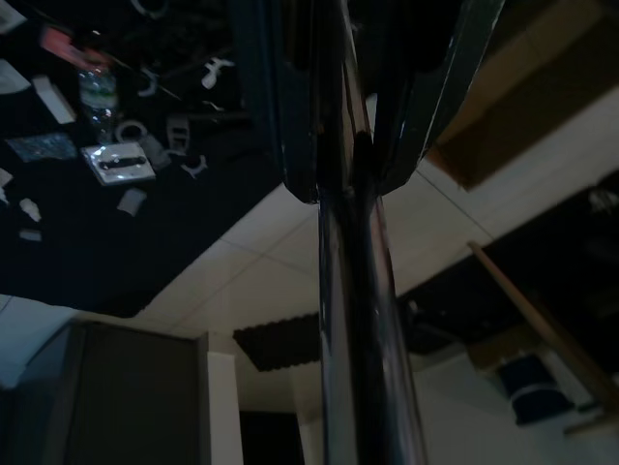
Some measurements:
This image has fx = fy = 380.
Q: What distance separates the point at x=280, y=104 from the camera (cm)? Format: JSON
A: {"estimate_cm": 6.8}
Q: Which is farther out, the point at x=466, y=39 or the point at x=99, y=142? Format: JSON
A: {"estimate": "point at x=99, y=142"}
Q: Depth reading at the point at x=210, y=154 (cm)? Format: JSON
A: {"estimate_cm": 90.6}
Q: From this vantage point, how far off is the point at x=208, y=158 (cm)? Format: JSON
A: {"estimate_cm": 91.6}
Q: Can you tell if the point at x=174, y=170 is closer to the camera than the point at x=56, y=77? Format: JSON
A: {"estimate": false}
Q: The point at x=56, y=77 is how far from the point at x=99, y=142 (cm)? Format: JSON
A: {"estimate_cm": 14.3}
